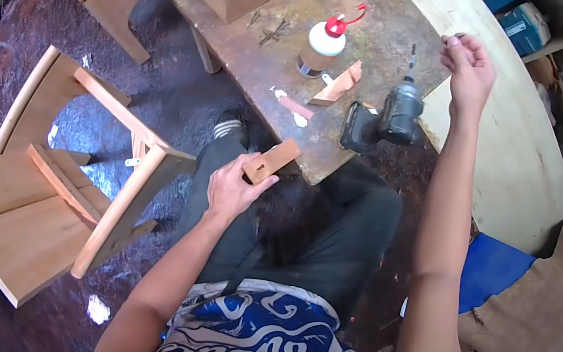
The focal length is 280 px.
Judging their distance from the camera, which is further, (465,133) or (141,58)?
(141,58)

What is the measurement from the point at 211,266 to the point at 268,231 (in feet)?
2.019

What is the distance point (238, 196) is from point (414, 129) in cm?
32.3

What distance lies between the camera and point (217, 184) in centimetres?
48.8

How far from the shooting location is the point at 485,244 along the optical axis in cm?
119.6

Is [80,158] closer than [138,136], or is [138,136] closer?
[138,136]

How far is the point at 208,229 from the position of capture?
18.10 inches

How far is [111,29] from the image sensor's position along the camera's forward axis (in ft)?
2.346

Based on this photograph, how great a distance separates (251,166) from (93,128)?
985mm

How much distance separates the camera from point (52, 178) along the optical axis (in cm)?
59.3

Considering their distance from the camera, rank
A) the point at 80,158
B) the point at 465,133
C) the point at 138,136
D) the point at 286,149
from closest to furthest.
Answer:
the point at 465,133 < the point at 286,149 < the point at 138,136 < the point at 80,158

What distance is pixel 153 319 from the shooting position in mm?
344

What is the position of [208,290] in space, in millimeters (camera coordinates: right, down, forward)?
(-140, 227, 494)

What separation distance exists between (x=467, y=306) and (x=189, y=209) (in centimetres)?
127.5

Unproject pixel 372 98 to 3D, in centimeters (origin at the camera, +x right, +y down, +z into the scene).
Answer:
(22.1, -18.4, 61.9)

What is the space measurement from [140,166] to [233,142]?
206 mm

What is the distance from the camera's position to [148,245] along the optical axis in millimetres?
1059

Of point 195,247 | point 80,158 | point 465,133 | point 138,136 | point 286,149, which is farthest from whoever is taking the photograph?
point 80,158

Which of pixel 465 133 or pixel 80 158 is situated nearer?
pixel 465 133

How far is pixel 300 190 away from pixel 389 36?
695mm

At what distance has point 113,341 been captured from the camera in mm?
262

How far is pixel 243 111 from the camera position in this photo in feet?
3.616

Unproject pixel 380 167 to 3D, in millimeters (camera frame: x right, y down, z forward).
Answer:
(452, -34, 1197)
